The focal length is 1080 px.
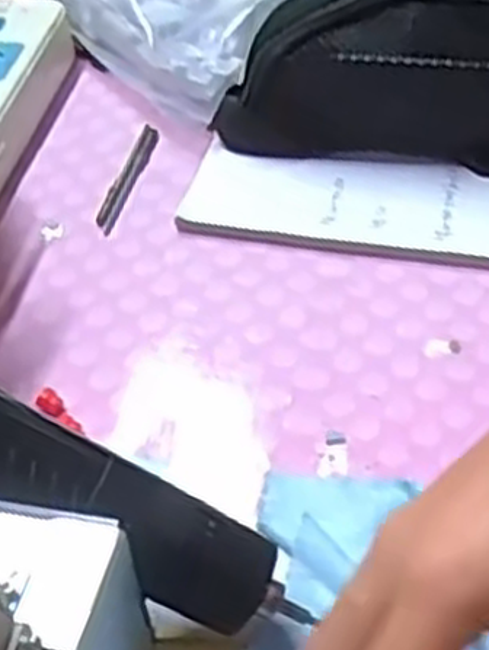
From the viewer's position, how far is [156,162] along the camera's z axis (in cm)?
56.2

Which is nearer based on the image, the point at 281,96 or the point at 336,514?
the point at 336,514

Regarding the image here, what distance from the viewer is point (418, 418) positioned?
423 mm

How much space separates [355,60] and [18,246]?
18.4cm

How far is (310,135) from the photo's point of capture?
537 mm

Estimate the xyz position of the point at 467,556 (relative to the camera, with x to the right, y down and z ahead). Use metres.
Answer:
(0.053, 0.055, 0.250)

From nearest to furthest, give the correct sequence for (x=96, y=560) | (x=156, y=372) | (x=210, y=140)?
(x=96, y=560) → (x=156, y=372) → (x=210, y=140)

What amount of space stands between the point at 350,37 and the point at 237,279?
129 millimetres

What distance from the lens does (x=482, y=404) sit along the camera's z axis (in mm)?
424

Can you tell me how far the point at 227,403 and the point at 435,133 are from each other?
0.591ft

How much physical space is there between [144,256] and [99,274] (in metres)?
0.022

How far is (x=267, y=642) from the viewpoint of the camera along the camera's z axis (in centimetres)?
35.8

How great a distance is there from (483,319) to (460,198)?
3.07 inches

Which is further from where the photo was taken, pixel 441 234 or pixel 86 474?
pixel 441 234

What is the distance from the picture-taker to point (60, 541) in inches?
12.13

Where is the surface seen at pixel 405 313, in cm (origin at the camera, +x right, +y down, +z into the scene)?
(7.0, -0.5, 46.5)

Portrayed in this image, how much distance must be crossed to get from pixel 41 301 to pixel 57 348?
0.033m

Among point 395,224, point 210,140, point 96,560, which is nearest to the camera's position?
point 96,560

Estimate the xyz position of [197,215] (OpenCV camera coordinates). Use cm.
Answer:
(-2.2, -5.2, 51.7)

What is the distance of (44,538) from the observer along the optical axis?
310 millimetres

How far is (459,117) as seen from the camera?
50.9cm

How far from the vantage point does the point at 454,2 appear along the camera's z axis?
49.2cm

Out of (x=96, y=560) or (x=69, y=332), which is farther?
(x=69, y=332)
